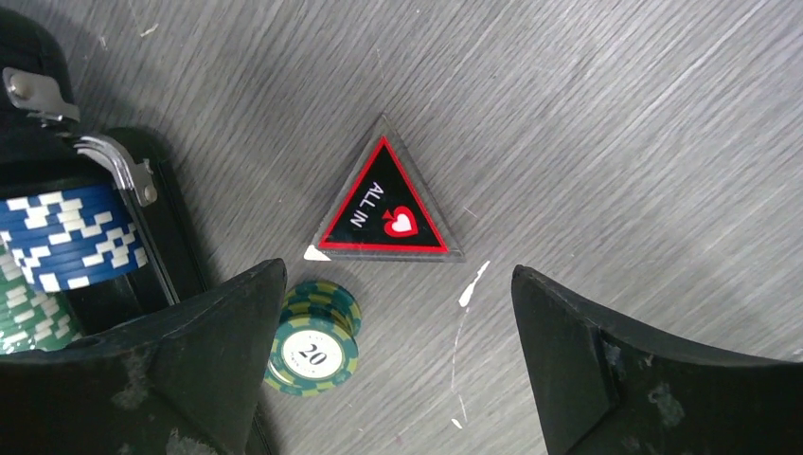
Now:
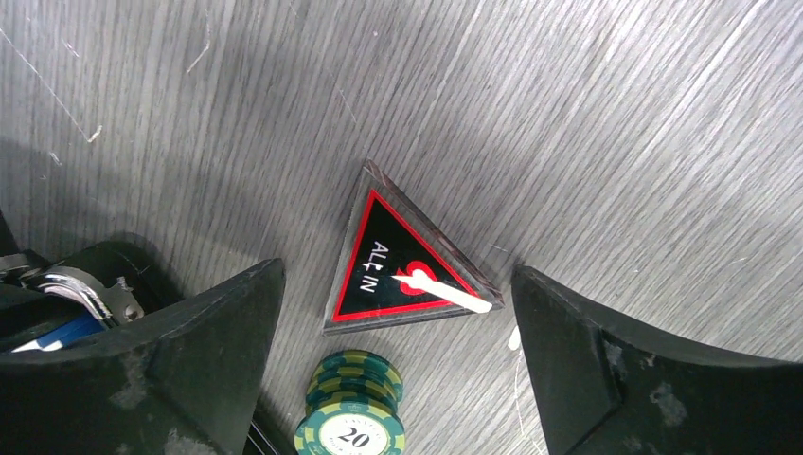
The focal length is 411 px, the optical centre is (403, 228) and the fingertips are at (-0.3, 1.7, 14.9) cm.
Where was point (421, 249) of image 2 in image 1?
[410, 198]
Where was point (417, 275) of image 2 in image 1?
[401, 220]
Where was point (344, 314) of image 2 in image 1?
[330, 241]
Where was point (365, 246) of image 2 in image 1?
[364, 185]
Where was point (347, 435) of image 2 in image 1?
[308, 351]
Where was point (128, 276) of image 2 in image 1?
[151, 160]
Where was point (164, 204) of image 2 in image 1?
[193, 109]
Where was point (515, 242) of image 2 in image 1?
[485, 210]
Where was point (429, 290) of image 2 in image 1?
[407, 235]
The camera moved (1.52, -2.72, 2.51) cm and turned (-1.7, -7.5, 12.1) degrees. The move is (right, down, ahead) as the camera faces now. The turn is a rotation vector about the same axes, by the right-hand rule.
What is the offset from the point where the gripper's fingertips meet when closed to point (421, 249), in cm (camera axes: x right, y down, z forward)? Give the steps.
In image 1: (410, 198)
Lens distortion: small
Without the rotation = (410, 198) rotated by (1.7, 7.5, -12.1) degrees = (456, 179)
Parallax in y = 179 - 249 = -70 px
Pixels from centre = 179 - 228 = -49 px
Depth = (focal length × move down - pixels from centre × move ahead) / parallax = (411 × (-2.72) - (-49) × 2.51) / (-70) = (-1117.92 - (-122.99)) / (-70) = -994.93 / (-70) = 14.2 cm
Right of the camera = (x - centre x) × depth / focal length = (421 - 403) × 14.2 / 411 = 0.6 cm
Down from the camera = (y - centre y) × depth / focal length = (249 - 228) × 14.2 / 411 = 0.7 cm
Offset = (right, down, depth) - fingertips = (0.6, 0.7, 14.2) - (-0.3, 1.7, 14.9) = (0.9, -1.0, -0.7) cm
Would closing now pinch that exact spot? maybe
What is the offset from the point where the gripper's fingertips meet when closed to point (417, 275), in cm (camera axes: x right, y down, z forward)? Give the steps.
In image 1: (401, 220)
Lens distortion: small
Without the rotation = (401, 220) rotated by (1.7, 7.5, -12.1) degrees = (452, 203)
Parallax in y = 203 - 275 = -72 px
Pixels from centre = 203 - 228 = -25 px
Depth = (focal length × move down - pixels from centre × move ahead) / parallax = (411 × (-2.72) - (-25) × 2.51) / (-72) = (-1117.92 - (-62.75)) / (-72) = -1055.17 / (-72) = 14.7 cm
Right of the camera = (x - centre x) × depth / focal length = (417 - 403) × 14.7 / 411 = 0.5 cm
Down from the camera = (y - centre y) × depth / focal length = (275 - 228) × 14.7 / 411 = 1.7 cm
Offset = (right, down, depth) - fingertips = (0.5, 1.7, 14.7) - (-0.3, 1.7, 14.9) = (0.8, 0.0, -0.2) cm
Would closing now pinch that exact spot? yes
